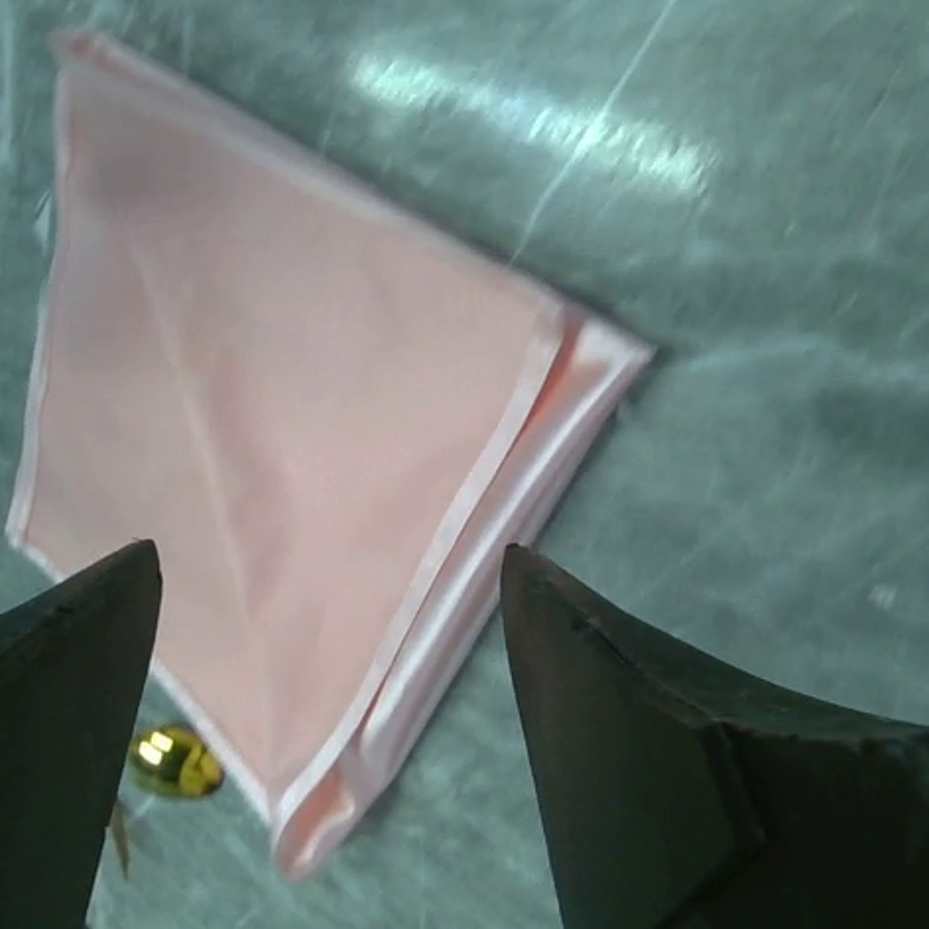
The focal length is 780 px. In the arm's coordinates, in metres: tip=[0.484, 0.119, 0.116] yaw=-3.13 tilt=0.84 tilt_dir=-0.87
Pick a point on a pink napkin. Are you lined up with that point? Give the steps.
Pink napkin: at (292, 388)
Going straight down, the gripper lands at: (524, 464)
Gap right in the image ≈ -0.095 m
Gap up in the image ≈ 0.012 m
Image right, in the arm's axes = (cos(yaw), sin(yaw)) = (cos(-3.13), sin(-3.13)) = (-1.000, -0.012)
Image up, in the arm's axes = (-sin(yaw), cos(yaw)) = (0.012, -1.000)
Move = gap right × image right + gap up × image up = -0.095 × (-1.000, -0.012) + 0.012 × (0.012, -1.000) = (0.095, -0.011) m
New position = tip + move = (0.484, 0.119) + (0.095, -0.011) = (0.579, 0.108) m
Distance to move = √(0.095² + (-0.011)²) = 0.096 m
Lined up (within 0.02 m)? 0.096 ≥ 0.02, so no
